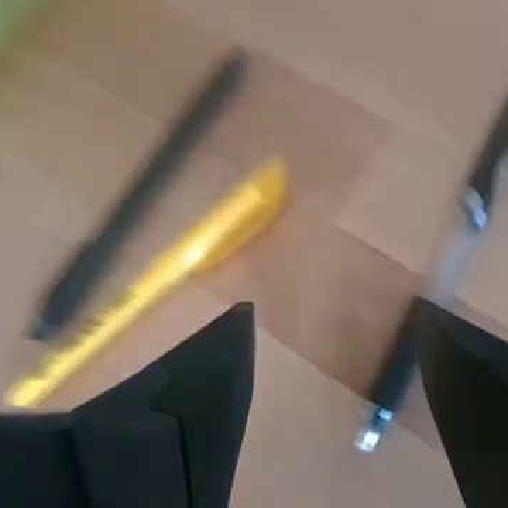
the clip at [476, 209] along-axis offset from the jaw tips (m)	0.070
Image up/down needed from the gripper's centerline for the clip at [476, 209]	up
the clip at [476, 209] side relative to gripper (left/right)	right
